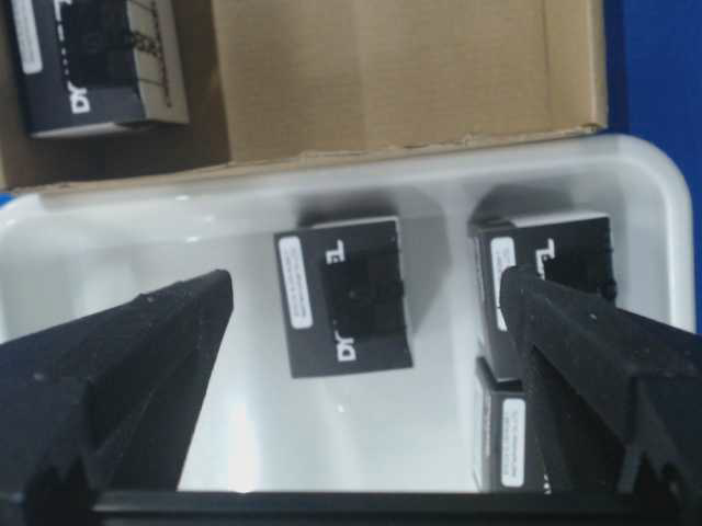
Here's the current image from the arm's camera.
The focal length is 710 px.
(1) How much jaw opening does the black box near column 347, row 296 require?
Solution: About 45 mm across.
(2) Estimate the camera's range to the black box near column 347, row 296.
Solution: 265 mm or so.
